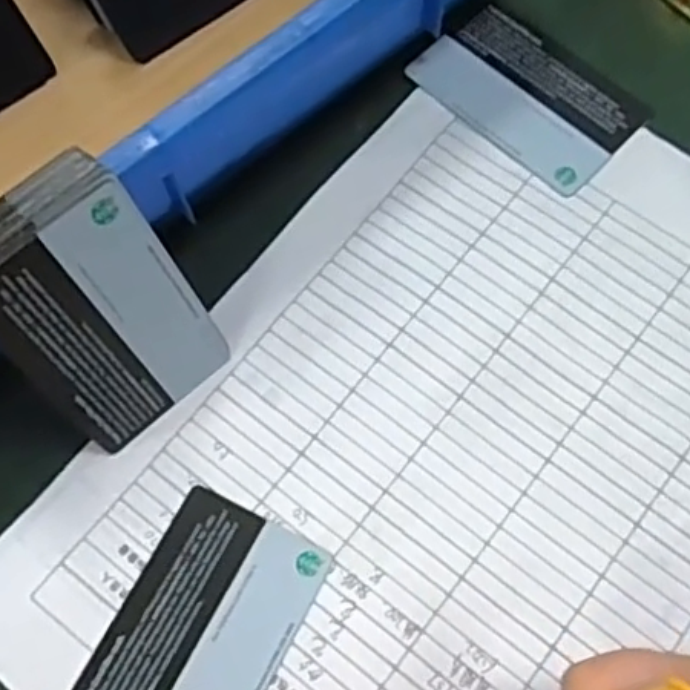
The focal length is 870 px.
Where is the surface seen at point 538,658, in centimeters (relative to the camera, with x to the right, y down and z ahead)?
(6.0, 9.8, 26.6)

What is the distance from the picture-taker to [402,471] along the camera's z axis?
0.954ft

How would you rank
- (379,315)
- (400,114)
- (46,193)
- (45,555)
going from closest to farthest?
(46,193)
(45,555)
(379,315)
(400,114)

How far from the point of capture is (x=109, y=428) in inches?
11.43

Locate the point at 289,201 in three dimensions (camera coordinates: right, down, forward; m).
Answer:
(-0.021, -0.054, 0.332)

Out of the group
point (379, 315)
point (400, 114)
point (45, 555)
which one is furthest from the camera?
point (400, 114)

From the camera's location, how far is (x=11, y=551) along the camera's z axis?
0.285m

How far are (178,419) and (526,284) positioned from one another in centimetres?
13.2

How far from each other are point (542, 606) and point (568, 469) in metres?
0.046

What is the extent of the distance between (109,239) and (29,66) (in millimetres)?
134

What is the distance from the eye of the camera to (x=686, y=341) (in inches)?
11.98

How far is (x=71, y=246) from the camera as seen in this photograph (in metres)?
0.248

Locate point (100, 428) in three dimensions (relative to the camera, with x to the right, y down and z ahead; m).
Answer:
(-0.080, 0.028, 0.288)

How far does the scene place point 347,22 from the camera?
293mm

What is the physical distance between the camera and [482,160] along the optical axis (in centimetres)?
33.6

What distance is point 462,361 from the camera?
30.5 centimetres

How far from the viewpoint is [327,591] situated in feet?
0.910

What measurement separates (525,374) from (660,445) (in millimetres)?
51

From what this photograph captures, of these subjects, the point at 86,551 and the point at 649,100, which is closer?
the point at 86,551

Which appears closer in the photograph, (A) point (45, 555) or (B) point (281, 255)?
(A) point (45, 555)

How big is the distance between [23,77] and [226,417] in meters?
0.160

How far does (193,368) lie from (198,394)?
0.034 ft
